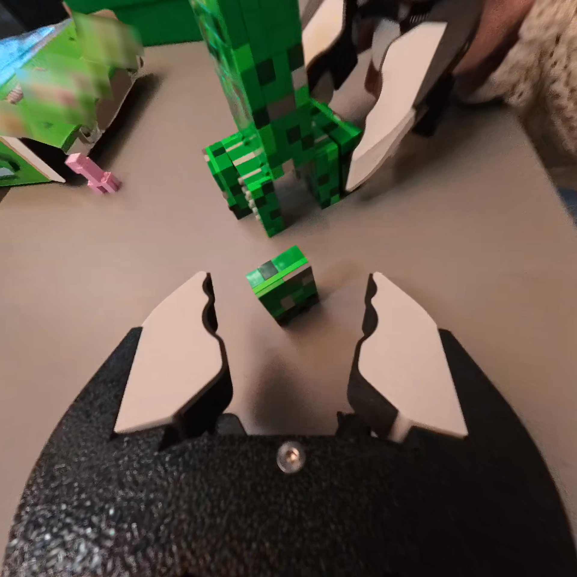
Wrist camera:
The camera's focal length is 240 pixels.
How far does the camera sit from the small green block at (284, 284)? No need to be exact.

approx. 12 cm

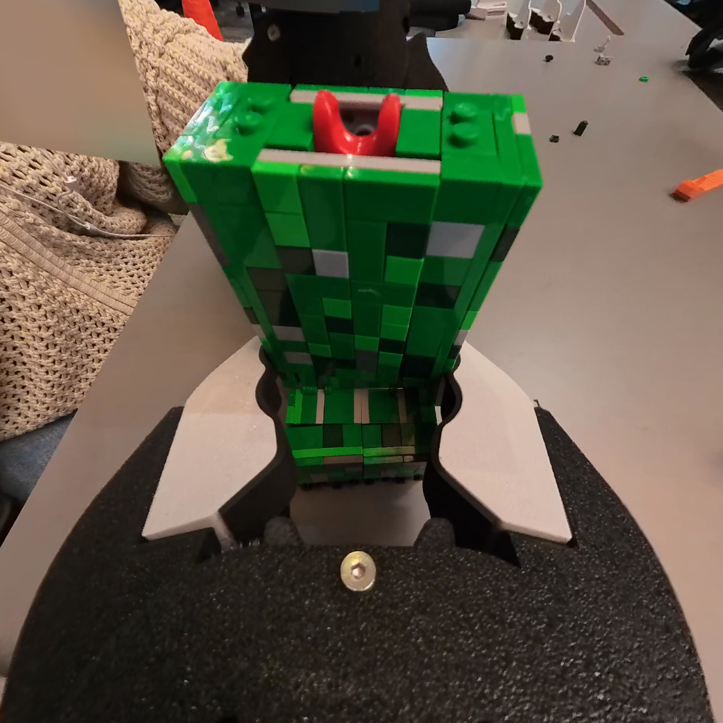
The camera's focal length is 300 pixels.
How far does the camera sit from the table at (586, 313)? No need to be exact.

approx. 22 cm

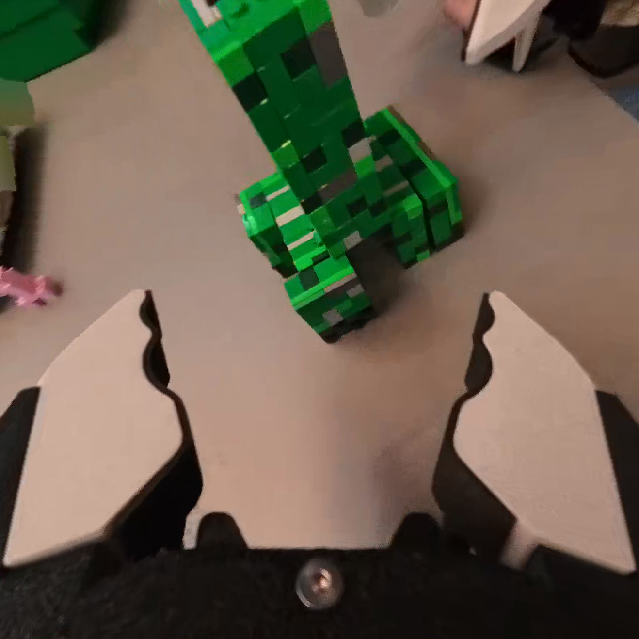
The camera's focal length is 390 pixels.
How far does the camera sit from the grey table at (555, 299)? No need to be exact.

approx. 19 cm

